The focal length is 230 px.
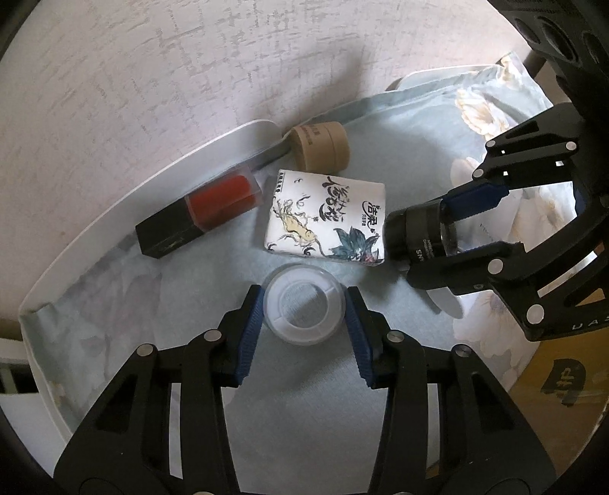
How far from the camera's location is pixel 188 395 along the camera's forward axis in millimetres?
47

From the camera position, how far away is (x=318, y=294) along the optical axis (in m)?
0.125

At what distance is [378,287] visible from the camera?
134mm

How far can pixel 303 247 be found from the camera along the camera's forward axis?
4.89 inches

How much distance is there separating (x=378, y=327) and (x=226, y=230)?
0.336 ft

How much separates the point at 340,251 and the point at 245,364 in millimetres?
75

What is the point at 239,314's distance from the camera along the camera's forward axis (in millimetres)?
91

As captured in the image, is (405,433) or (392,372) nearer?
(405,433)

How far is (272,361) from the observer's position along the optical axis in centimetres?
11.9

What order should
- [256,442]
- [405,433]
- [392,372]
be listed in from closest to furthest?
[405,433], [392,372], [256,442]

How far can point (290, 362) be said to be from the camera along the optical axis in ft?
0.393

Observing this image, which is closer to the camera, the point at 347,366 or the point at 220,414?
the point at 220,414

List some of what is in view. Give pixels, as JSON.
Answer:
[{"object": "tray", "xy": [147, 195]}, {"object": "clear cup", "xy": [304, 304]}]

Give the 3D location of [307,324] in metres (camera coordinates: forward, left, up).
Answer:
(0.121, -0.002, -0.040)

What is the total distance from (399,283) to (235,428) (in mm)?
134

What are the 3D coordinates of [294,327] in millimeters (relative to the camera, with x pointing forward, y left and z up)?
(120, 6, -41)

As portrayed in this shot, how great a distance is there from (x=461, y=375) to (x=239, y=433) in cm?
12.2

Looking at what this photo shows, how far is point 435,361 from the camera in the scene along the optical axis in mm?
63
